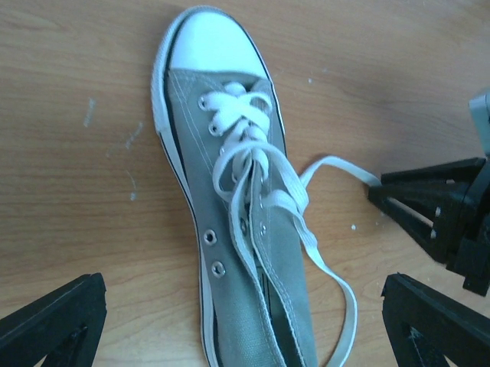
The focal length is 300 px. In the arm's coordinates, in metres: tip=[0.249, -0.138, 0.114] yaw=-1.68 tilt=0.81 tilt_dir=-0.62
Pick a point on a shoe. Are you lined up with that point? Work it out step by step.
Shoe: at (220, 128)
Going straight down, the gripper lands at: (167, 276)
Error right in the picture ≈ 0.015 m
Error up in the picture ≈ 0.085 m
Picture right, in the arm's axes = (cos(yaw), sin(yaw)) = (cos(-1.68), sin(-1.68)) = (-0.109, -0.994)
Picture up, in the arm's axes = (-sin(yaw), cos(yaw)) = (0.994, -0.109)
Move = error right × picture right + error up × picture up = 0.015 × (-0.109, -0.994) + 0.085 × (0.994, -0.109) = (0.083, -0.024) m
Target = tip + move = (0.249, -0.138) + (0.083, -0.024) = (0.332, -0.162) m
Distance to move = √(0.083² + (-0.024)²) = 0.086 m
Lined up (within 0.02 m)? 0.086 ≥ 0.02, so no
